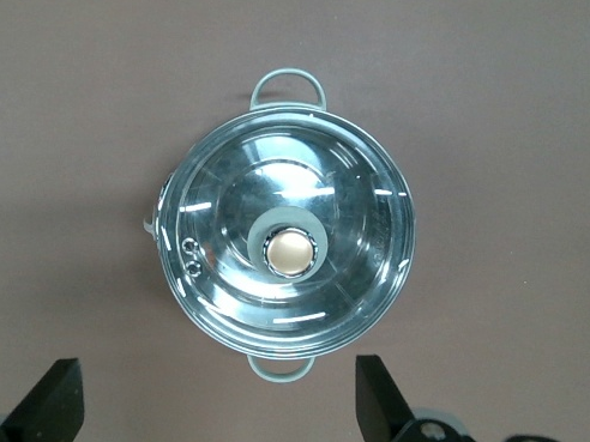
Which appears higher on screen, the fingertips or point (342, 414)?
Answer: The fingertips.
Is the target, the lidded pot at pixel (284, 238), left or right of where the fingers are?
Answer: Right.
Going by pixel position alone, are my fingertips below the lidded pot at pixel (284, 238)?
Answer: Yes.
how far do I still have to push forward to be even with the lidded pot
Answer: Approximately 22.0 centimeters.
